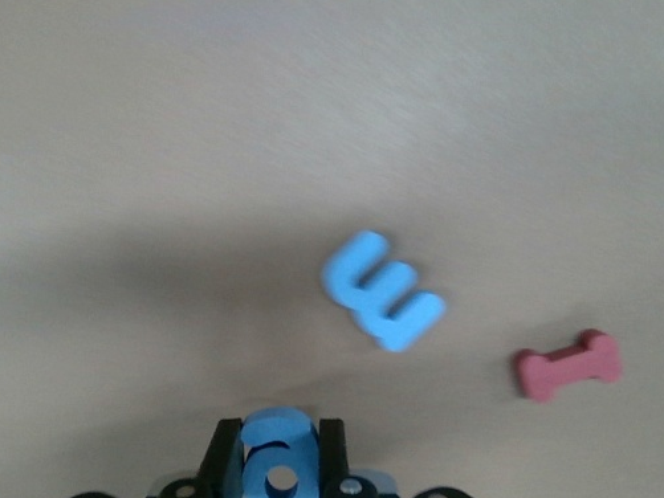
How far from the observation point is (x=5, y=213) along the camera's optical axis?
0.518 ft

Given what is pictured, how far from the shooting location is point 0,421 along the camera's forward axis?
165 mm

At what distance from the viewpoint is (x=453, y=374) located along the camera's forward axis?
6.88 inches

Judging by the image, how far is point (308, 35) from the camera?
15.7 centimetres

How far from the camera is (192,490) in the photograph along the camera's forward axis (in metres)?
0.114

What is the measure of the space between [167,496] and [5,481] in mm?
94

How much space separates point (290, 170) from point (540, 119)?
0.265 feet

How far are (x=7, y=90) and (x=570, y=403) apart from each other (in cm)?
20.9

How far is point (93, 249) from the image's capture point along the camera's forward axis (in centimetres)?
16.1

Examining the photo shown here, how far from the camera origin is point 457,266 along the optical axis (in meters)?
0.170

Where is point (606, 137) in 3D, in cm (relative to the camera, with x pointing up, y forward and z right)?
(3.6, 16.7, 8.8)

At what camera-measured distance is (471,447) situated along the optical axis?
0.585 ft

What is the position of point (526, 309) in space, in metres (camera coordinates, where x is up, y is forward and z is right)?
(-0.020, 0.173, 0.065)

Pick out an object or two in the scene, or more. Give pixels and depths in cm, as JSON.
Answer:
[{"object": "red letter", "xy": [566, 363], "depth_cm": 17.1}]

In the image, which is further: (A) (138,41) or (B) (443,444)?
(B) (443,444)

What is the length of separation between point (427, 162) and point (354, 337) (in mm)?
62
